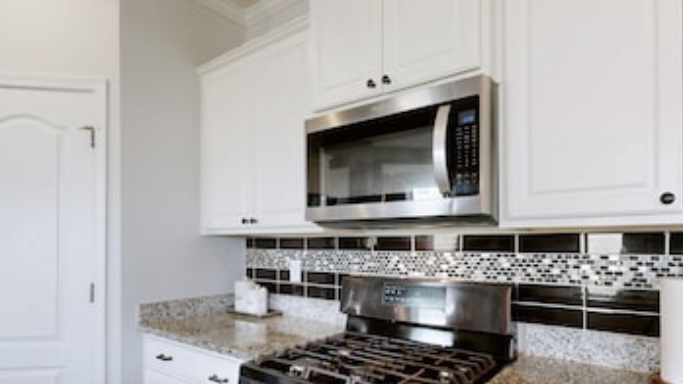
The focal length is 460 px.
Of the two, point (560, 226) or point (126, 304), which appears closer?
point (560, 226)

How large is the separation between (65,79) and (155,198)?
0.68m

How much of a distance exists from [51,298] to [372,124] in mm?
1756

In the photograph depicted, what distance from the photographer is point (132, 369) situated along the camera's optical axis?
229 centimetres

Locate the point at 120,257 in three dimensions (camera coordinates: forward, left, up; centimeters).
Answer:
(231, 108, -34)

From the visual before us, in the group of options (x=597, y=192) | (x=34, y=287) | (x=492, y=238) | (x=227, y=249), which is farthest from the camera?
(x=227, y=249)

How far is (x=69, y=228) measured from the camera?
7.54ft

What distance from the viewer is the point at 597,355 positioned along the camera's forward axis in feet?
4.76

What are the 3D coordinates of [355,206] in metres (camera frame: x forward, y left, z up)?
(1.72, -0.06, -0.07)

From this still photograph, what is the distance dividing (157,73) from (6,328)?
144 centimetres

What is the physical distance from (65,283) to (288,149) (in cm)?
126

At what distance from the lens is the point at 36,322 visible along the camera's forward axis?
2217 millimetres

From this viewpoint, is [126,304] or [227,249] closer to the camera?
[126,304]

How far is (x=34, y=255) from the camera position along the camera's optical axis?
7.40 feet

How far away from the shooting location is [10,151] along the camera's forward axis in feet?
7.51

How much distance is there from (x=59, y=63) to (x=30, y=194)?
0.65 m

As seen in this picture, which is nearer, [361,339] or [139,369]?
[361,339]

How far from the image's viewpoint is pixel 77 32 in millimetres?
2431

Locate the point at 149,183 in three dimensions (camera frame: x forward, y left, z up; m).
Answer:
(2.47, 0.98, 0.03)

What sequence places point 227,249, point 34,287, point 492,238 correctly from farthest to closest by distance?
point 227,249
point 34,287
point 492,238

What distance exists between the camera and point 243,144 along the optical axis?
2.39 meters

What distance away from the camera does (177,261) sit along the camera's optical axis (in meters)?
2.54

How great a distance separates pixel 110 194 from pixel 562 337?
7.00ft
